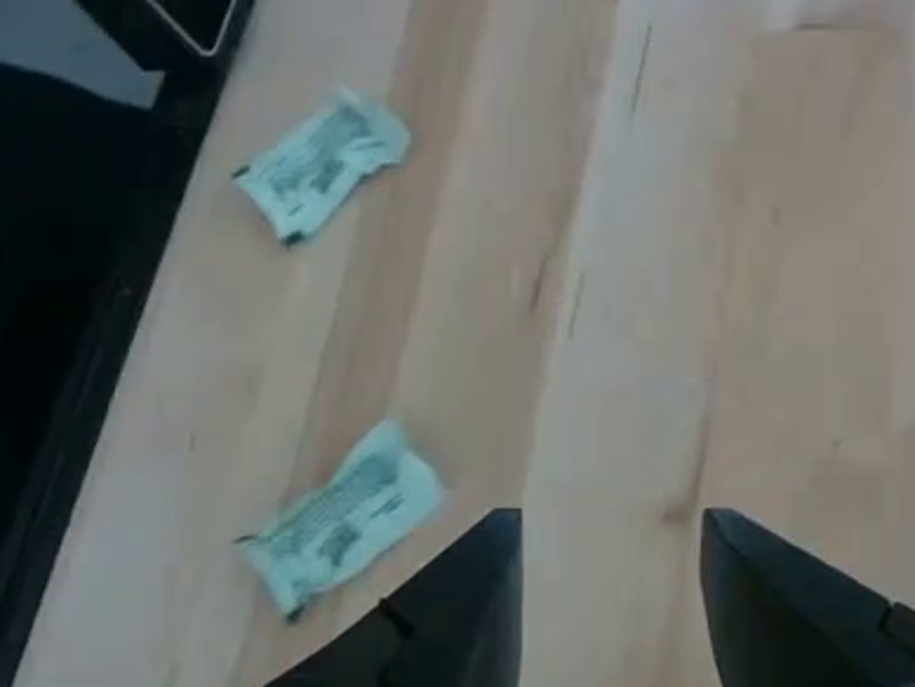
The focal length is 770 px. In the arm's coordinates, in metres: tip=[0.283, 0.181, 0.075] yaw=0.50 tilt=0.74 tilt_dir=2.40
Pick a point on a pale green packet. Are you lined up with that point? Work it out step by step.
Pale green packet: at (349, 142)
Where the gripper would land if lowered vertically: (694, 604)
Error right in the picture ≈ -0.101 m
Error up in the picture ≈ 0.145 m
Picture right, in the arm's axes = (cos(yaw), sin(yaw)) = (cos(0.50), sin(0.50)) = (0.878, 0.479)
Picture up, in the arm's axes = (-sin(yaw), cos(yaw)) = (-0.479, 0.878)
Move = error right × picture right + error up × picture up = -0.101 × (0.878, 0.479) + 0.145 × (-0.479, 0.878) = (-0.158, 0.079) m
Target = tip + move = (0.283, 0.181) + (-0.158, 0.079) = (0.125, 0.260) m
Length of the move = √((-0.158)² + 0.079²) = 0.177 m
Lined up (within 0.02 m)? 0.177 ≥ 0.02, so no
